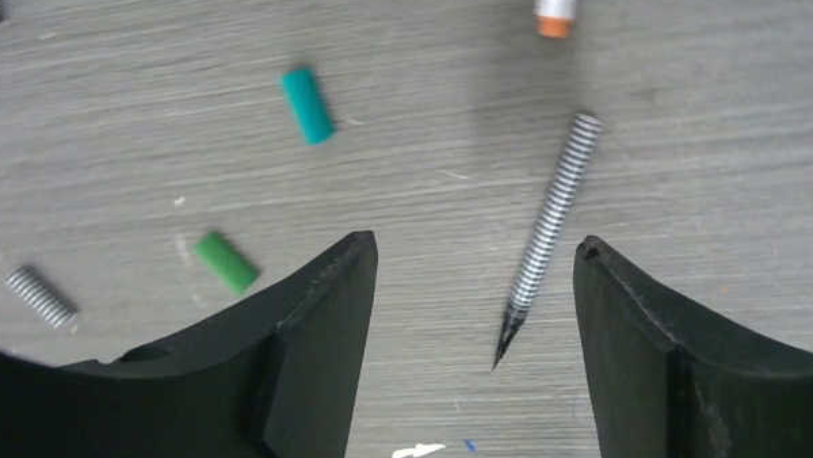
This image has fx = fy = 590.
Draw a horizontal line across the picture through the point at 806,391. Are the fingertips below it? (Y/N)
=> N.
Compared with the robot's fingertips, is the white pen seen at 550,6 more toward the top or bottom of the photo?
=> Top.
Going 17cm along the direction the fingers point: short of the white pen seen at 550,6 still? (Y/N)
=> N.
